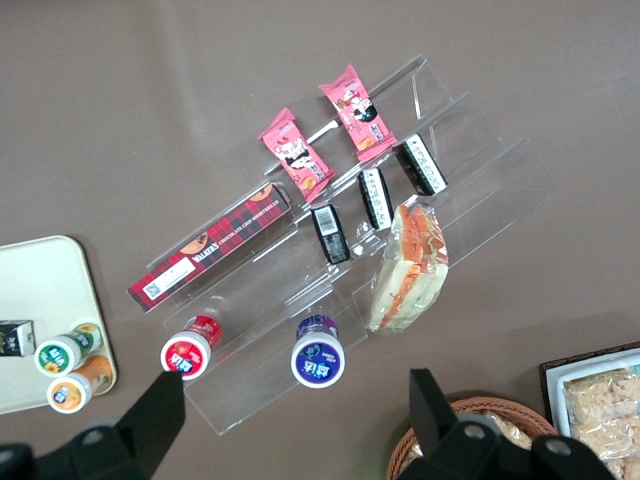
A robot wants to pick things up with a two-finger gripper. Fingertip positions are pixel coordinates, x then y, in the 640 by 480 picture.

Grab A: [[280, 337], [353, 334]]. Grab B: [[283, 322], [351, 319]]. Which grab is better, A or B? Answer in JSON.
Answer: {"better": "A", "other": "slips"}

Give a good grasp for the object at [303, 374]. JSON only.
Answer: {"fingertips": [[283, 351], [351, 350]]}

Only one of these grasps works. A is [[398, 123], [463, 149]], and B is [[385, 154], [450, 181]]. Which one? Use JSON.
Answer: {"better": "B", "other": "slips"}

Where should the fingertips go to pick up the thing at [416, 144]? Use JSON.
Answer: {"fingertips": [[399, 176], [434, 155]]}

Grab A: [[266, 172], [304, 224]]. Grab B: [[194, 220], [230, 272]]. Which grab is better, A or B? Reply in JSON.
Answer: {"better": "B", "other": "off_balance"}

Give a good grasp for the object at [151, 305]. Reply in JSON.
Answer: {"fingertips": [[200, 227], [228, 264]]}

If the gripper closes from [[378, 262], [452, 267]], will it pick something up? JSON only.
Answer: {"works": true}

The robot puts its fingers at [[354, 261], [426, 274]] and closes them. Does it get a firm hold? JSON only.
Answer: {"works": false, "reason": "finger_hits_object"}

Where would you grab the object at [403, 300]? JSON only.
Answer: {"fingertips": [[374, 274], [453, 284]]}

